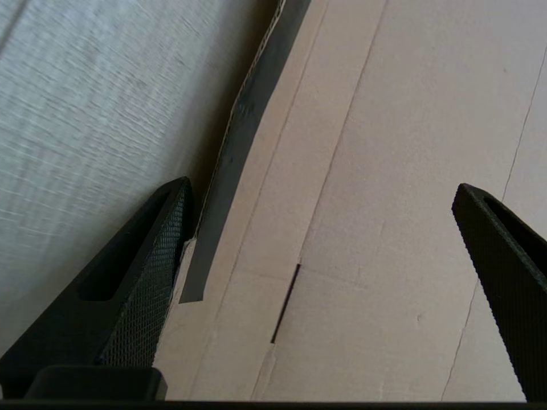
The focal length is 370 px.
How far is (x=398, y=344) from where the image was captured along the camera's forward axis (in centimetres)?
19.5

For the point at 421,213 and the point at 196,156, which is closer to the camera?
the point at 196,156

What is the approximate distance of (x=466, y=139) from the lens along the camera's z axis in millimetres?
201

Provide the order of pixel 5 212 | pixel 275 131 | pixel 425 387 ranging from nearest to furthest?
pixel 5 212, pixel 275 131, pixel 425 387

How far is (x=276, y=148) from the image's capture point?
0.148m

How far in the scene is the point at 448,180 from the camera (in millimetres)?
199

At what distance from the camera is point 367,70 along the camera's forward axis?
166 mm

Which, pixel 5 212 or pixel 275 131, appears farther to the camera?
pixel 275 131

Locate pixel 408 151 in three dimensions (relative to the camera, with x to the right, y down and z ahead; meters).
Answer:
(0.069, -0.027, 0.184)

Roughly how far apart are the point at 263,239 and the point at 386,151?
7.6 centimetres

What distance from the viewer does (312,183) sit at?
15.9 cm

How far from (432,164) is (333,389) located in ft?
0.414

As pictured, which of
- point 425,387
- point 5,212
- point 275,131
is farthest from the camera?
point 425,387

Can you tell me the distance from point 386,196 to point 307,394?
0.102 m

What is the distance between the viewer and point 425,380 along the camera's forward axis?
0.204 m

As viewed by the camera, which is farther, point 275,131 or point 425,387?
point 425,387

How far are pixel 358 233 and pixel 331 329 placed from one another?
48 millimetres

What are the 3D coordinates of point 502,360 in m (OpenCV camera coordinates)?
(0.151, 0.102, 0.231)

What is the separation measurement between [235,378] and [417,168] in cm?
13.4

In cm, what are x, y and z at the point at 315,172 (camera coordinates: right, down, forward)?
(1.9, -1.4, 15.9)

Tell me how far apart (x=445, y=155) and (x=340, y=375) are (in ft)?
0.421

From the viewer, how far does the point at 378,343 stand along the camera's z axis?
18.8cm

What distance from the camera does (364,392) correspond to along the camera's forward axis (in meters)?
0.187
